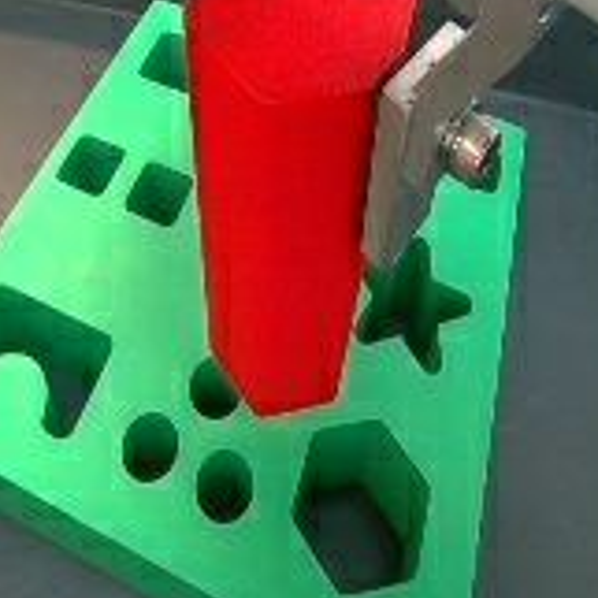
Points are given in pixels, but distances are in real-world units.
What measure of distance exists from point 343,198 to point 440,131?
28mm

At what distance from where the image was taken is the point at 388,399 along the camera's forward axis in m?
0.243

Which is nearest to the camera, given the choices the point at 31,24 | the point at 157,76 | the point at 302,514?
the point at 302,514

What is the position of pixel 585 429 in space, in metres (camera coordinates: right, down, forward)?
(0.145, 0.049, 0.301)

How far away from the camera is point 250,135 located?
0.403 feet

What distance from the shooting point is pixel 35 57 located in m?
0.394

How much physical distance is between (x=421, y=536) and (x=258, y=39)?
0.160 metres

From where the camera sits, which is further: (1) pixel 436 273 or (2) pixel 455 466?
(1) pixel 436 273

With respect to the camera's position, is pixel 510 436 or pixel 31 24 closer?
pixel 510 436

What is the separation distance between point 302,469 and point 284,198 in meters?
0.118

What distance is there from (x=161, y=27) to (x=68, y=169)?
0.305ft

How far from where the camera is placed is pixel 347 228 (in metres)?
0.144

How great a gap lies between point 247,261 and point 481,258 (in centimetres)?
16.5

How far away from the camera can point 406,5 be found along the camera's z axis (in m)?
0.131

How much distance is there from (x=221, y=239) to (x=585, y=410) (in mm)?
234

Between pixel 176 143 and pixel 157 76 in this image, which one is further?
pixel 157 76

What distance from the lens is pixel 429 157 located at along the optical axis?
12.0 centimetres

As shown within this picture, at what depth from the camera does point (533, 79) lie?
15.89 inches

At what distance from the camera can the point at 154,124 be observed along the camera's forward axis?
0.996 feet

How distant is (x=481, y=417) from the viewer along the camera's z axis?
0.243m

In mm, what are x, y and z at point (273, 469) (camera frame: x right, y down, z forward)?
(-10, 49, 227)

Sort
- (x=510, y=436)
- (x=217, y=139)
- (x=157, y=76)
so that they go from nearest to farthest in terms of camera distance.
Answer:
(x=217, y=139)
(x=510, y=436)
(x=157, y=76)

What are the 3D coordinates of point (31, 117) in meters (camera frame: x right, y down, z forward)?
(-0.176, -0.090, 0.369)
